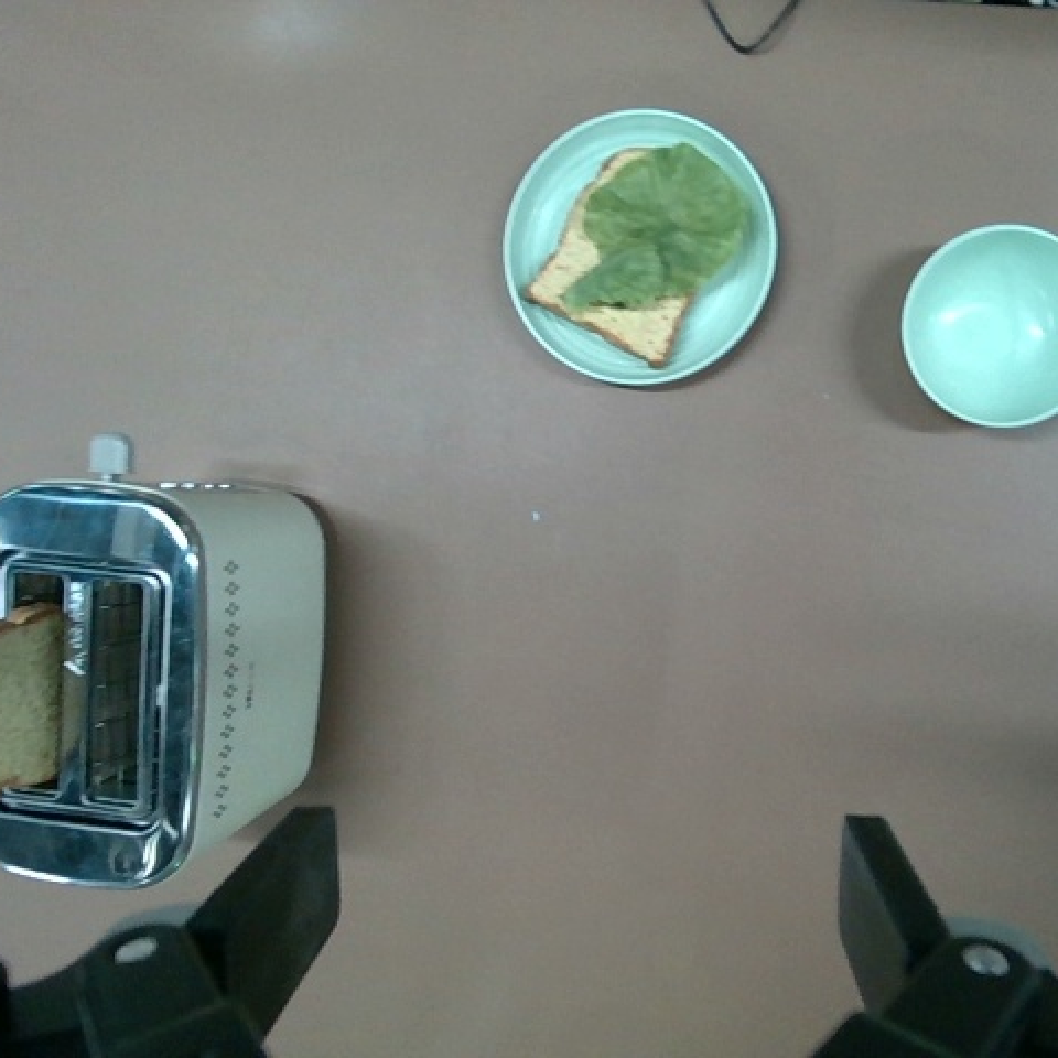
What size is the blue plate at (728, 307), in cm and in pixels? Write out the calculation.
Physical size ~ 20.0 cm
Edge pixels: (640, 111), (640, 384)
Apparent size = 384 - 111 = 273 px
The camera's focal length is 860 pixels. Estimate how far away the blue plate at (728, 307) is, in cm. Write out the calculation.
Distance from the camera = focal length * physical size / apparent size = 860 * 20.0 / 273 = 63.0 cm
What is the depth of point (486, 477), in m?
0.664
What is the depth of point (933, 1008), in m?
0.095
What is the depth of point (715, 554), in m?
0.649
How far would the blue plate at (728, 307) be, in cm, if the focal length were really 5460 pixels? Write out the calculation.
Distance from the camera = focal length * physical size / apparent size = 5460 * 20.0 / 273 = 400.0 cm
